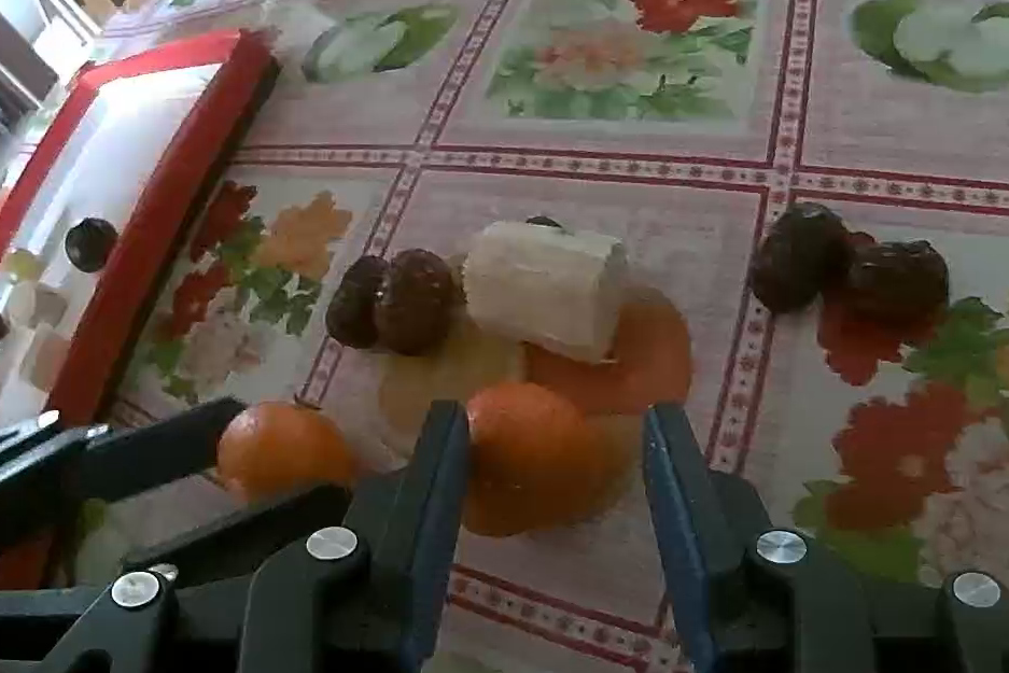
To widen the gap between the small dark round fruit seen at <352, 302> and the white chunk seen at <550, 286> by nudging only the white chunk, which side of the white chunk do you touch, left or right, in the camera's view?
left
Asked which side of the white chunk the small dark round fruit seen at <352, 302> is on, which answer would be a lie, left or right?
right
